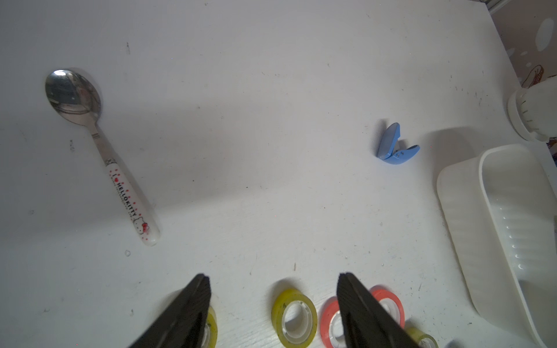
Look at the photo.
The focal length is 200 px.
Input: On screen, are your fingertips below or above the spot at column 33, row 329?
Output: In the picture, the fingertips are above the spot at column 33, row 329.
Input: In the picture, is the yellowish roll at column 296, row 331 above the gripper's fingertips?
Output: No.
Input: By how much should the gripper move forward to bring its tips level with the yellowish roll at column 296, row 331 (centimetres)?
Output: The yellowish roll at column 296, row 331 is 5.0 cm ahead.
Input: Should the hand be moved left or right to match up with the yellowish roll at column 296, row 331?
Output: From what I can see, right.
